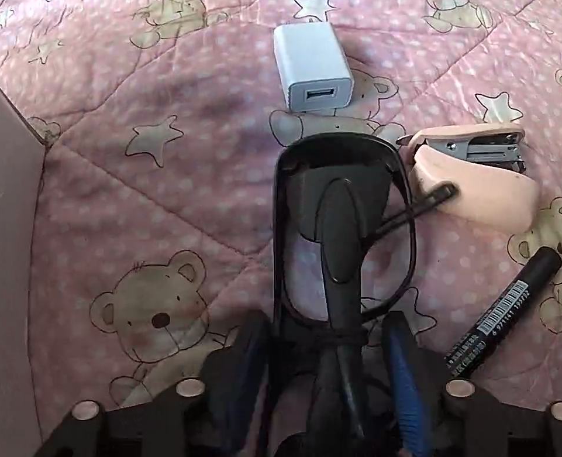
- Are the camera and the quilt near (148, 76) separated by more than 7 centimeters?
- Yes.
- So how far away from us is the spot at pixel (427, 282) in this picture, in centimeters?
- 12.9 centimeters.
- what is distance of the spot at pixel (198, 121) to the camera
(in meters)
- 0.157 meters.
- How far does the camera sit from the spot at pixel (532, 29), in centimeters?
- 19.2 centimeters.
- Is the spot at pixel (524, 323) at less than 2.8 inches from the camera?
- No.
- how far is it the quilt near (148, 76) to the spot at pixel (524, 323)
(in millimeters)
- 215 millimeters.
